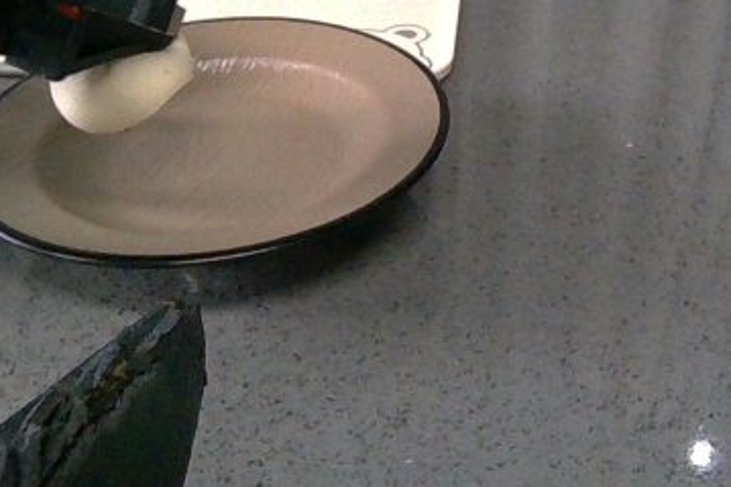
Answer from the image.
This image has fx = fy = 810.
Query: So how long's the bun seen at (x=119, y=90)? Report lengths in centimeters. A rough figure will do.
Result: 6
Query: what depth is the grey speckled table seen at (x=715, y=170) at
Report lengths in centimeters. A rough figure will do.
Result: 44
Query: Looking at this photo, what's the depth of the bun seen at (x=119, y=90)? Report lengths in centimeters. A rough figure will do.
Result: 35
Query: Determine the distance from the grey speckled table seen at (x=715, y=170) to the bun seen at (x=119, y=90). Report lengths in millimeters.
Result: 306
